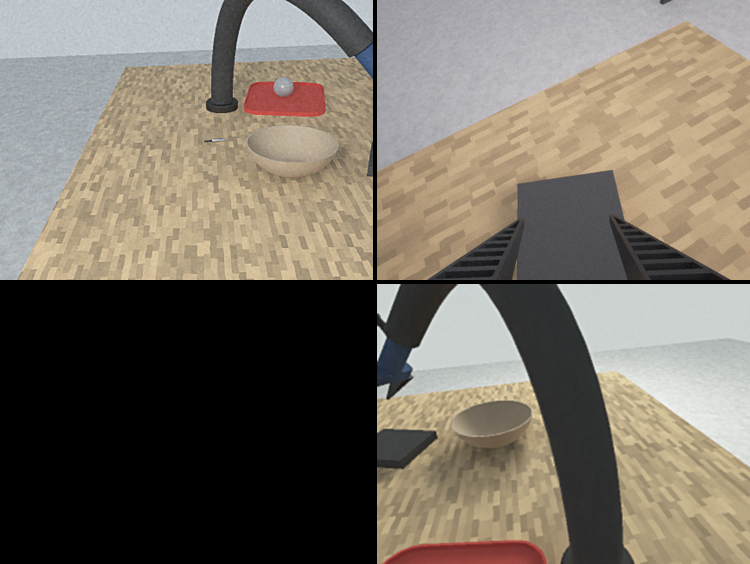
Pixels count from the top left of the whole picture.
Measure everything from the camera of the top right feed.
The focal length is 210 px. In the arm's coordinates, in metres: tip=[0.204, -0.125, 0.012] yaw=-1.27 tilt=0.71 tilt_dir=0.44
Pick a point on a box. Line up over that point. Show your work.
Box: pixel (569, 228)
Where the gripper would land if it went straight down: (577, 231)
Offset right in the picture ≈ -0.009 m
Offset up in the picture ≈ 0.004 m
Picture right, in the arm's axes = (cos(yaw), sin(yaw)) = (cos(-1.27), sin(-1.27)) = (0.296, -0.955)
Picture up, in the arm's axes = (-sin(yaw), cos(yaw)) = (0.955, 0.296)
Move = offset right · picture right + offset up · picture up = -0.009 · (0.296, -0.955) + 0.004 · (0.955, 0.296) = (0.001, 0.010) m
New position = tip + move = (0.204, -0.125) + (0.001, 0.010) = (0.205, -0.115) m
Distance to move = √(0.001² + 0.010²) = 0.010 m
Lined up already (within 0.02 m)? 0.010 < 0.02, so yes
